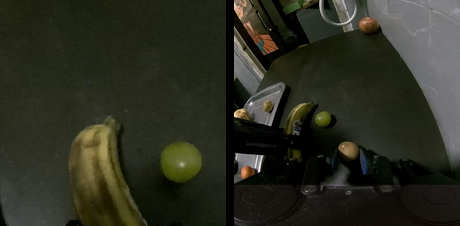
> Which of these two is further from the camera: the bananas at (110, 201), point (198, 111)? Reply in plain English.
For the bananas at (110, 201) versus point (198, 111), the deeper object is point (198, 111).
> Which of these two is further from the camera: point (130, 146), point (199, 61)? Reply in plain English.
For point (130, 146) versus point (199, 61), the deeper object is point (199, 61).
> Which of these two is further from the camera: point (79, 124), point (26, 220)? Reply in plain English.
For point (79, 124) versus point (26, 220), the deeper object is point (79, 124).
> What's the z-distance of point (193, 203) from the camera, in centimeters? Reply in plain English.
The distance from the camera to point (193, 203) comes out to 18.1 cm.
> depth from camera for point (33, 124)
In centimeters, please. Reply in plain English.
Relative to the camera, point (33, 124) sits at a depth of 19.6 cm.
> How long would a straight line from the bananas at (110, 201) to point (198, 111) be, in centimeters? Reply in plain English.
The actual distance between the bananas at (110, 201) and point (198, 111) is close to 11.0 cm.
